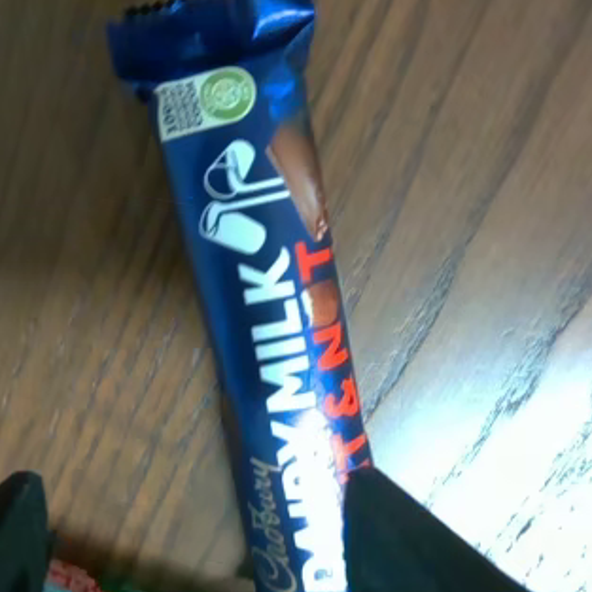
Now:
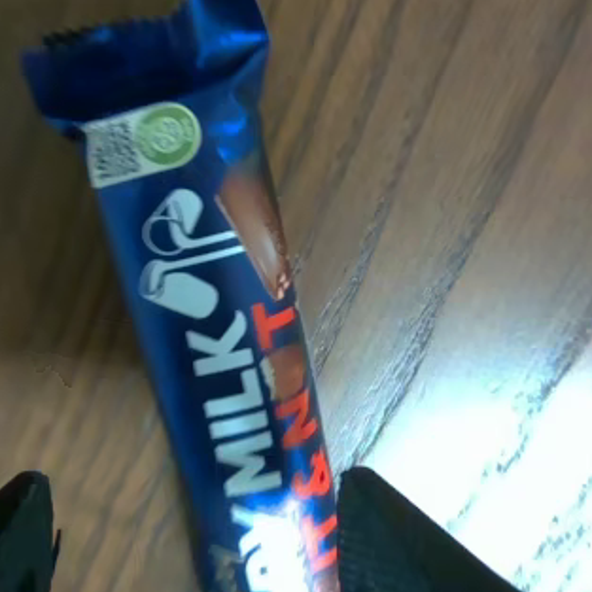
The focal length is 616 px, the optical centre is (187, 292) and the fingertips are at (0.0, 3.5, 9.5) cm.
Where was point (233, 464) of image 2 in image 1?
[275, 383]
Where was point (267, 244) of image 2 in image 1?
[309, 192]
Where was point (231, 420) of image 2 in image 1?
[274, 344]
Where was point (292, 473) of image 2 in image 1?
[325, 395]
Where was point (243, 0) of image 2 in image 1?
out of view
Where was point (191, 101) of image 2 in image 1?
[249, 65]
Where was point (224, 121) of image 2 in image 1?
[275, 83]
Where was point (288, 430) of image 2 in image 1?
[323, 355]
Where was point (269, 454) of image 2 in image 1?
[306, 376]
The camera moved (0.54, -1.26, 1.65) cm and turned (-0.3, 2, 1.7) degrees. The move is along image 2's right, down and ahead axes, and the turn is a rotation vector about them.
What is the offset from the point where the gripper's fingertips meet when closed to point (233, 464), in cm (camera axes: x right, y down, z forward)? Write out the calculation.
Match in image 1: (275, 383)
Lens distortion: small
Without the rotation = (275, 383) rotated by (0.3, -2, -1.7) degrees = (256, 377)
Parallax in y = 377 − 464 = -87 px
Pixels from centre = 377 − 292 = 85 px
Depth = (focal length × move down − pixels from centre × move ahead) ÷ parallax = (616 × (-1.26) − 85 × 1.65) ÷ (-87) = (-776.16 − 140.25) ÷ (-87) = -916.41 ÷ (-87) = 10.5 cm
Right of the camera = (x − centre x) × depth ÷ focal length = (233 − 187) × 10.5 ÷ 616 = 0.8 cm
Down from the camera = (y − centre y) × depth ÷ focal length = (464 − 292) × 10.5 ÷ 616 = 2.9 cm
From the fingertips = (right, down, depth) − fingertips = (0.8, 2.9, 10.5) − (0.0, 3.5, 9.5) = (0.8, -0.6, 1.0) cm
Between the fingers? maybe
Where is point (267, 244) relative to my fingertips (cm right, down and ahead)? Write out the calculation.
Match in image 1: (309, 192)
Lens distortion: small
Without the rotation = (309, 192) rotated by (0.3, -2, -1.7) degrees = (284, 186)
Parallax in y = 186 − 244 = -58 px
Pixels from centre = 186 − 292 = -106 px
Depth = (focal length × move down − pixels from centre × move ahead) ÷ parallax = (616 × (-1.26) − (-106) × 1.65) ÷ (-58) = (-776.16 − (-174.9)) ÷ (-58) = -601.26 ÷ (-58) = 10.4 cm
Right of the camera = (x − centre x) × depth ÷ focal length = (267 − 187) × 10.4 ÷ 616 = 1.4 cm
Down from the camera = (y − centre y) × depth ÷ focal length = (244 − 292) × 10.4 ÷ 616 = -0.8 cm
From the fingertips = (right, down, depth) − fingertips = (1.4, -0.8, 10.4) − (0.0, 3.5, 9.5) = (1.4, -4.3, 0.9) cm
Between the fingers? no
